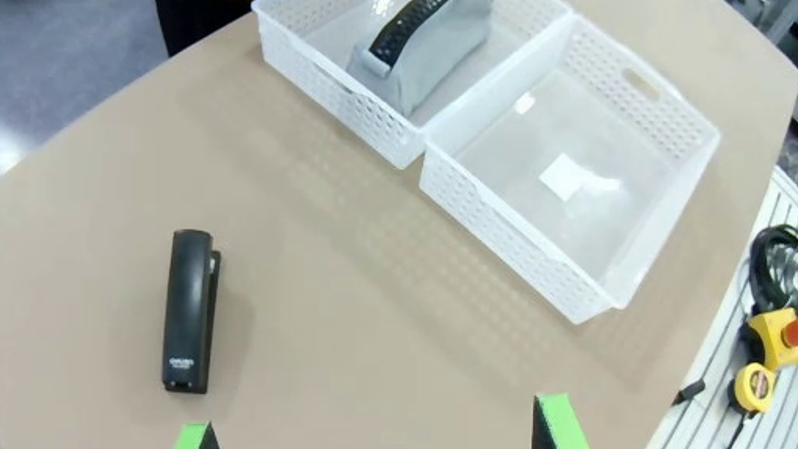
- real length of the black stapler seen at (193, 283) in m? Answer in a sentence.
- Tip to tip, the black stapler seen at (193, 283) measures about 0.119 meters.
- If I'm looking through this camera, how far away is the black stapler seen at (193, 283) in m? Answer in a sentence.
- From the lens, the black stapler seen at (193, 283) is about 0.402 meters away.
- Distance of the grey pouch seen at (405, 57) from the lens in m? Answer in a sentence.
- From the lens, the grey pouch seen at (405, 57) is about 0.505 meters away.
